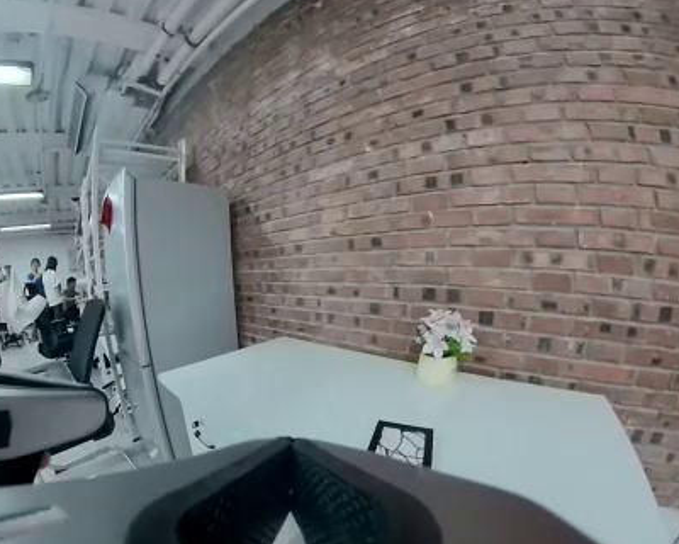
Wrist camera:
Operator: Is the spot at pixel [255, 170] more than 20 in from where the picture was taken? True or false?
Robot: true
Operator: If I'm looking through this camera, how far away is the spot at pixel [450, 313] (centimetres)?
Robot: Estimated at 71.8 cm.
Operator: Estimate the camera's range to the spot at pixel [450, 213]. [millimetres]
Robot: Roughly 769 mm.
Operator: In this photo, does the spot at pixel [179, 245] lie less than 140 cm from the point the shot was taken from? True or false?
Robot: true
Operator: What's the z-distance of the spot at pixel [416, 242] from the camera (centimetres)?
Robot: Somewhere near 82.8 cm.
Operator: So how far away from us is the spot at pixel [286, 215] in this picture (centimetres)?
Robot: The depth is 112.0 cm.
